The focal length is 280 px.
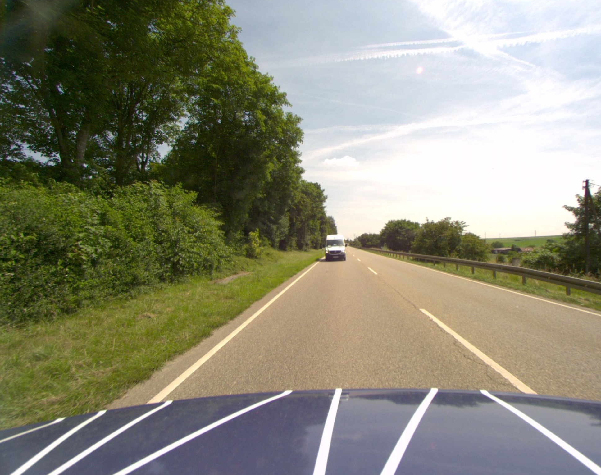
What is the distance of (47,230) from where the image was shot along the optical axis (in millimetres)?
6528

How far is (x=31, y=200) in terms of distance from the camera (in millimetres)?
7255

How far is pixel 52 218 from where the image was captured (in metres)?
6.79

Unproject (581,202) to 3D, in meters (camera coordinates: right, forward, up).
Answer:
(26.93, 23.67, 3.42)

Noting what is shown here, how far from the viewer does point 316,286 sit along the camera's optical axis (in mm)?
11403

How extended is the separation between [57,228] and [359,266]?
54.0 ft

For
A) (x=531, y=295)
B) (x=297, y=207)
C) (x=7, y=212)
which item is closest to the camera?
(x=7, y=212)

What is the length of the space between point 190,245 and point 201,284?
179 cm

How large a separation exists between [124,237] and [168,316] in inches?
117

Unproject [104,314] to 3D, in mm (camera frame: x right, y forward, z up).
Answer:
(-4601, 7448, -1860)

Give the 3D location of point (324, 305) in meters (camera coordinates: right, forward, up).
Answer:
(0.71, 7.74, -1.88)

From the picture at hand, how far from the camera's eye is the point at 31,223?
6.26m

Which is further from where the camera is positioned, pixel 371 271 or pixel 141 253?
pixel 371 271

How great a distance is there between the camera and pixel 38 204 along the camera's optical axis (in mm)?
6729

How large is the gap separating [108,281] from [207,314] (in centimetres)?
293

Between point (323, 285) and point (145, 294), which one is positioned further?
point (323, 285)

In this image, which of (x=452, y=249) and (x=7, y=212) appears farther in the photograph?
(x=452, y=249)

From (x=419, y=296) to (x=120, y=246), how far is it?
337 inches

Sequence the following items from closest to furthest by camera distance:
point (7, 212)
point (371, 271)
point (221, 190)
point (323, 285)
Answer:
1. point (7, 212)
2. point (323, 285)
3. point (371, 271)
4. point (221, 190)

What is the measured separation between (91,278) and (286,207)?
1328 inches

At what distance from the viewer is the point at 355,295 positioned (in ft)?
29.1

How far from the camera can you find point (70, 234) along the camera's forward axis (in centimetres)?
703

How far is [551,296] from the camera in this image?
750 cm
